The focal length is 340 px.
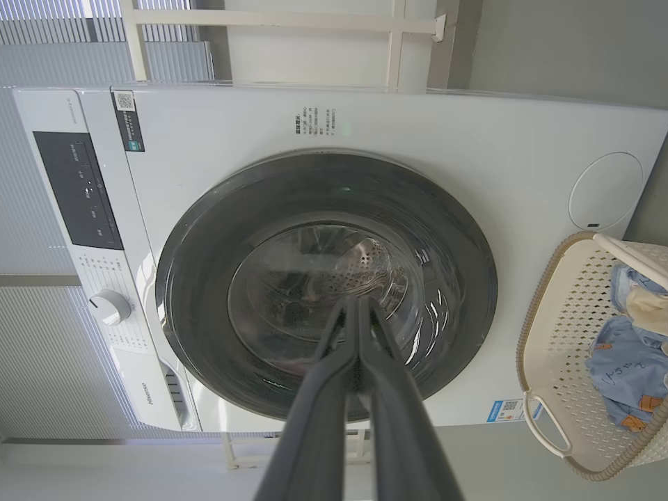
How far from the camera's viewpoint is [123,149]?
39.4 centimetres

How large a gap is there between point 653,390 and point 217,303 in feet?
1.843

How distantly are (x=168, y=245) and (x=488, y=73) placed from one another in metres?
0.877

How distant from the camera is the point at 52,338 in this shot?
1.595 metres

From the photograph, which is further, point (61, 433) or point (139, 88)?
point (61, 433)

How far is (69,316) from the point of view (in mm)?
1538

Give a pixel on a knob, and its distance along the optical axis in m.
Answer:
[108,307], 0.494 m

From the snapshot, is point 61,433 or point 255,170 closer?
point 255,170

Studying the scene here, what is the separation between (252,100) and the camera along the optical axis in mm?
372

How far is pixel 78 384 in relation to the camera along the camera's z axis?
1.747 metres

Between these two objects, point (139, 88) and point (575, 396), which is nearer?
point (139, 88)

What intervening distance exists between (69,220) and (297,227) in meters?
0.294

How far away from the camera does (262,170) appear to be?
0.364 m

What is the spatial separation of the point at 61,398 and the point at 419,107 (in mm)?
2277

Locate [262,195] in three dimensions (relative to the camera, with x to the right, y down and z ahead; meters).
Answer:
(-0.077, -0.060, 0.376)

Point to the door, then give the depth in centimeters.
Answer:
[194, 277], 44.4 centimeters

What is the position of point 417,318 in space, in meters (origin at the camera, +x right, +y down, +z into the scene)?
(0.130, 0.106, 0.529)

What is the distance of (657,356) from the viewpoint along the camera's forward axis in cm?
38.3

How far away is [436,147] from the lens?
1.308 feet
